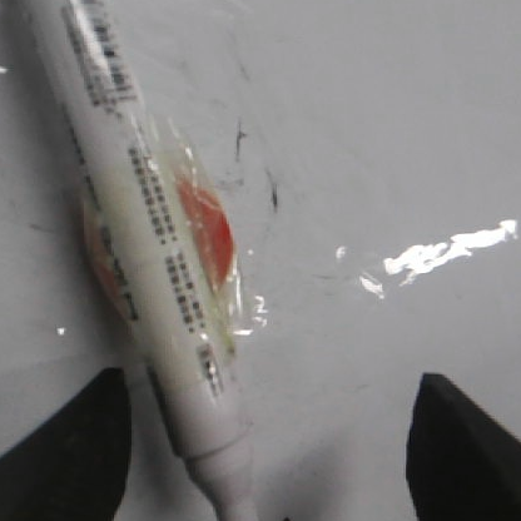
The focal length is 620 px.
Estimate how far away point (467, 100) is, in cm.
18.1
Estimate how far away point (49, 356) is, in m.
0.128
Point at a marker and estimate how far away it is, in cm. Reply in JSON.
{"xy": [158, 239], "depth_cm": 11.7}
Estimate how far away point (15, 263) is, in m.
0.126
